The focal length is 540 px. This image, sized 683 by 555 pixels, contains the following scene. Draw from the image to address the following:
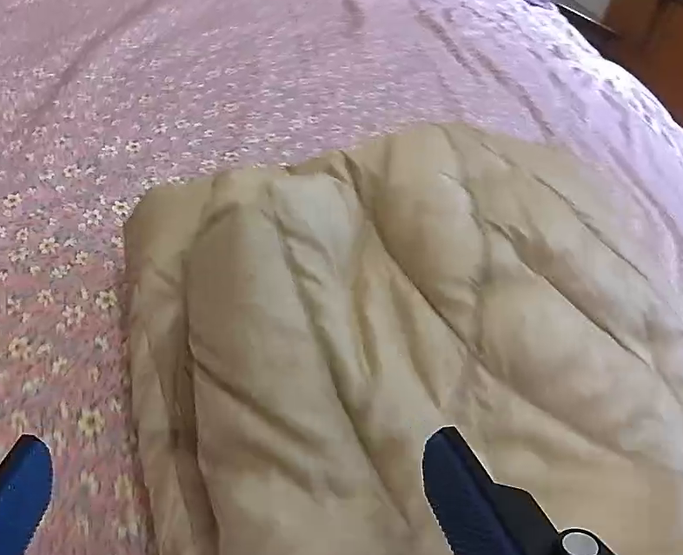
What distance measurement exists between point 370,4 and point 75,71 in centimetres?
50.9

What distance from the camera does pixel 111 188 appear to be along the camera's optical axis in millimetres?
300

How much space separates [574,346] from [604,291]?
3.5 centimetres

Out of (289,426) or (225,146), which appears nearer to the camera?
(289,426)

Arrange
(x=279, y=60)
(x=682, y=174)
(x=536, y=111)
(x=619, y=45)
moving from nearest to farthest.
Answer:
(x=279, y=60), (x=536, y=111), (x=682, y=174), (x=619, y=45)

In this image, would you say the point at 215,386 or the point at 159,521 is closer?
the point at 215,386

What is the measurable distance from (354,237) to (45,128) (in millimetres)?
285

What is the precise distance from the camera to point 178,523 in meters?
0.16

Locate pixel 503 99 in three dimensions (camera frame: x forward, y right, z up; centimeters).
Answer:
(60.9, 20.5, 21.6)

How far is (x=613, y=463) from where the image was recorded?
0.468 feet

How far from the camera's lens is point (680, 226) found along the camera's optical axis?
1.773ft

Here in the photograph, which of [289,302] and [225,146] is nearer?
[289,302]

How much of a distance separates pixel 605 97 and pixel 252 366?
963 millimetres

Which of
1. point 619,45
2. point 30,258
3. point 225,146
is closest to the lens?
point 30,258

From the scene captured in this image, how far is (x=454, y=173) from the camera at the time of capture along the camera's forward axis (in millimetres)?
171

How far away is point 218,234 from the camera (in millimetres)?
149

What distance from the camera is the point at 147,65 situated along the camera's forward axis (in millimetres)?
421

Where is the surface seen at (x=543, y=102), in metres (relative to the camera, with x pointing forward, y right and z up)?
(0.664, 0.283, 0.237)

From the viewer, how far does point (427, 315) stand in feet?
0.48

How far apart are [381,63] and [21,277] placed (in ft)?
1.49

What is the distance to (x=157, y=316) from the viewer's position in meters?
0.20

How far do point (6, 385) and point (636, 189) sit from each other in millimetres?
638

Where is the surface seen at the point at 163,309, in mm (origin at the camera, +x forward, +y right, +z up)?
(203, -70, -13)
